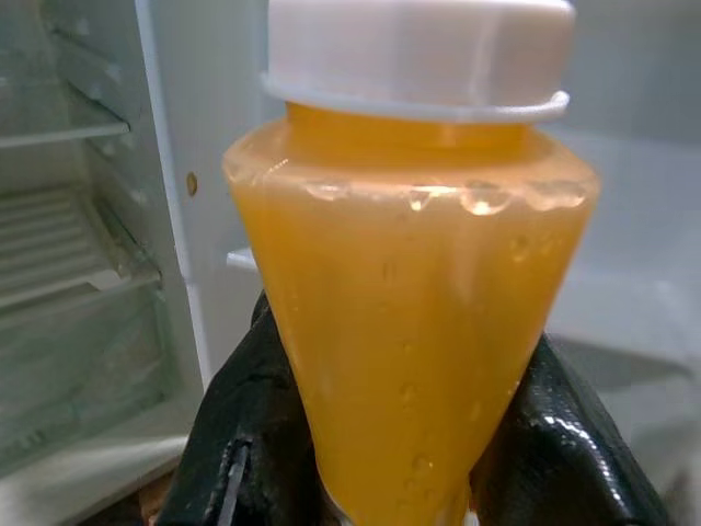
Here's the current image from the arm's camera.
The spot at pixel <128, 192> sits 50.6 cm from the camera.
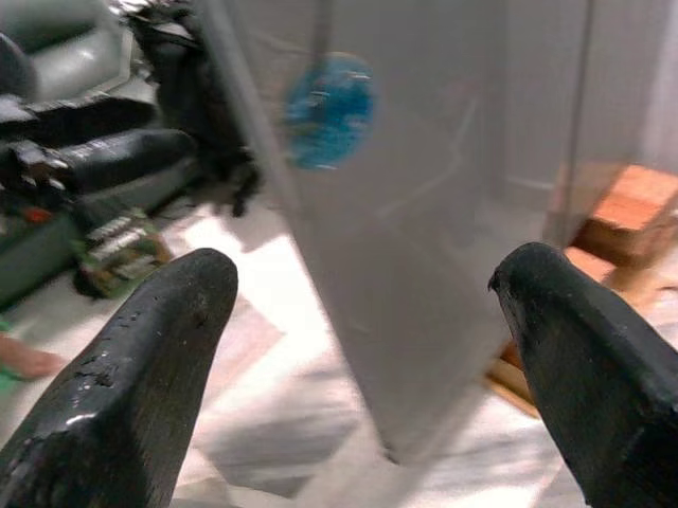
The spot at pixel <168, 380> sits 6.7 cm from the camera.
